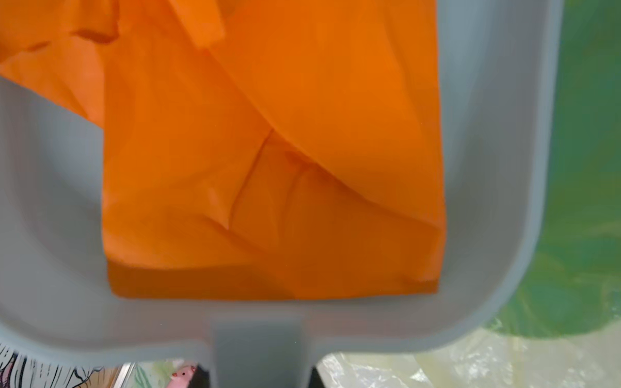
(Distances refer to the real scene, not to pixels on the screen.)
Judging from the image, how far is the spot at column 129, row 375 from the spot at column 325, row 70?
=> Roughly 46.7 centimeters.
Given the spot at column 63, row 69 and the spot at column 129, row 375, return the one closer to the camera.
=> The spot at column 63, row 69.
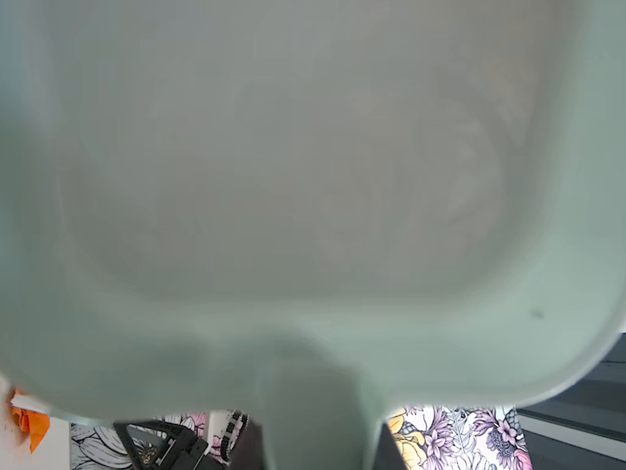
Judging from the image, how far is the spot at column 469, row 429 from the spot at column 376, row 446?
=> Roughly 105.3 centimeters.
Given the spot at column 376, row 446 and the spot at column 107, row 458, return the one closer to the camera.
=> The spot at column 376, row 446.
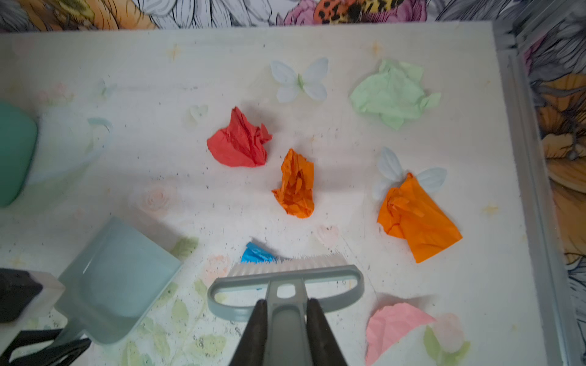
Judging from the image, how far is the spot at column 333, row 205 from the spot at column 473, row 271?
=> Roughly 21.2 centimeters.
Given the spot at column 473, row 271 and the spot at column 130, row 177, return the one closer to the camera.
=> The spot at column 473, row 271.
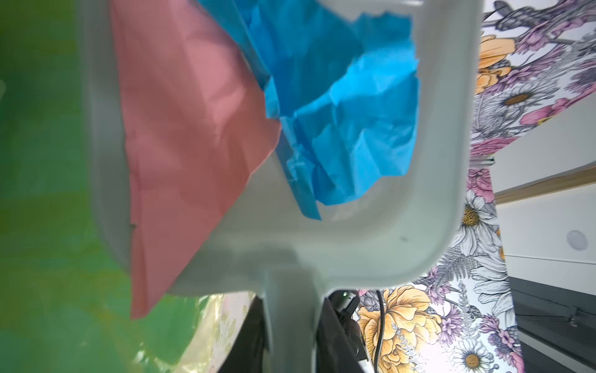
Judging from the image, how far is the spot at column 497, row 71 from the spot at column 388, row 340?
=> Roughly 92.0 centimeters.
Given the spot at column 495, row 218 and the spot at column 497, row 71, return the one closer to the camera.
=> The spot at column 497, row 71.
